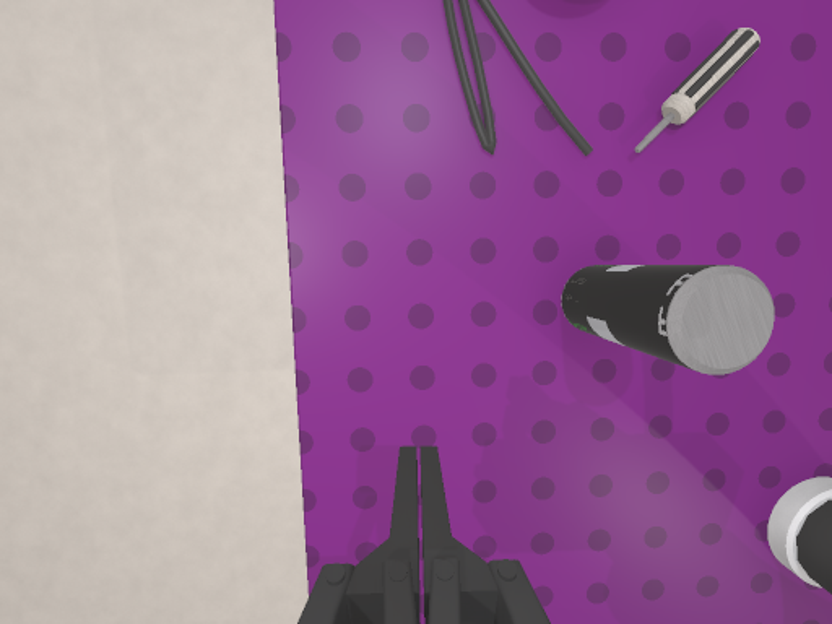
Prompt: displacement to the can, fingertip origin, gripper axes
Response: 0.122 m to the right, 0.021 m up, 0.069 m forward.

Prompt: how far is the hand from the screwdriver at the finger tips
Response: Roughly 0.330 m.

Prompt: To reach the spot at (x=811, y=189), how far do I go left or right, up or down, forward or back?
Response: 0.314 m to the right, 0.046 m up, 0.228 m forward.

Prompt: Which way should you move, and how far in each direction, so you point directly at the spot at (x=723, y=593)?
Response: 0.271 m to the right, 0.276 m down.

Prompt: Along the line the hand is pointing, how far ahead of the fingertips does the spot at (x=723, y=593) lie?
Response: Roughly 0.100 m.

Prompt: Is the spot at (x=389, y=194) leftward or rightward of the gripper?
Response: Left.

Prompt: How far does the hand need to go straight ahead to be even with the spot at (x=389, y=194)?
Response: Roughly 0.214 m.

